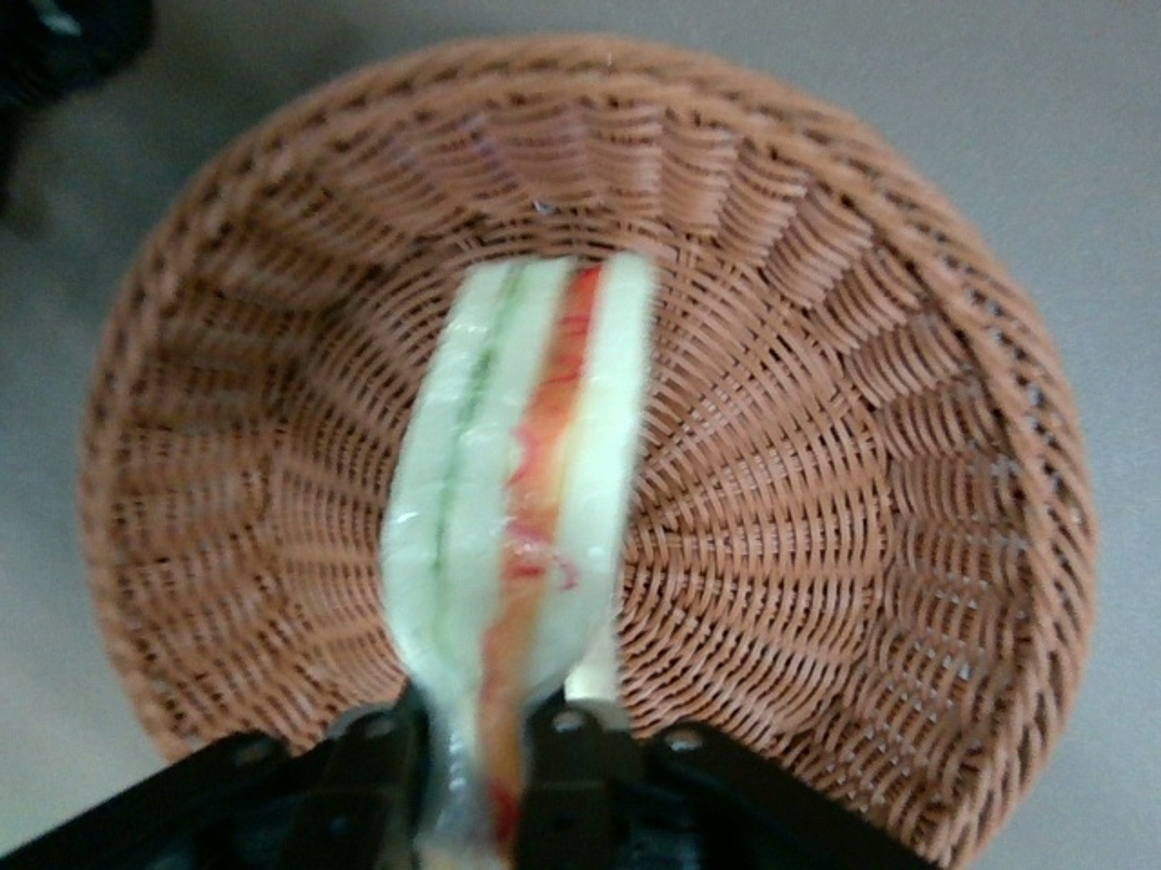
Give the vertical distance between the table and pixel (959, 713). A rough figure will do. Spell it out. Four centimetres
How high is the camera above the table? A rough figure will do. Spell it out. Twenty-four centimetres
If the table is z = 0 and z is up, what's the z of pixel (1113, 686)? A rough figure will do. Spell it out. Zero centimetres
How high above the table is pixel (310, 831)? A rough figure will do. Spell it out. Seventeen centimetres
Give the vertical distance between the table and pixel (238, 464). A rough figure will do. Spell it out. Two centimetres
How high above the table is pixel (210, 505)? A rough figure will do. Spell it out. Three centimetres
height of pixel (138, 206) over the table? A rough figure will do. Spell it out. Zero centimetres
